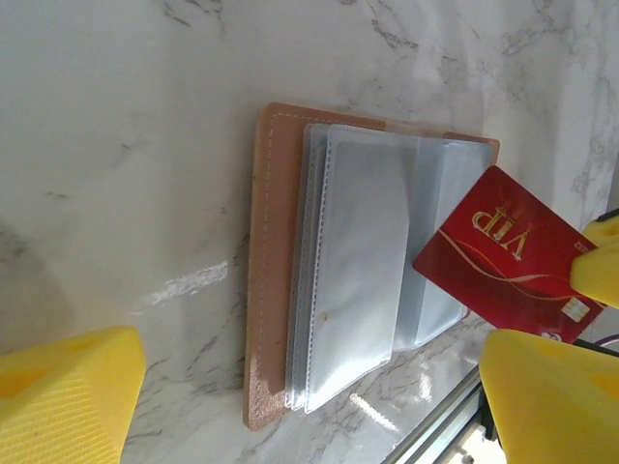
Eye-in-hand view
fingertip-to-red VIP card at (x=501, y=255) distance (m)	0.103
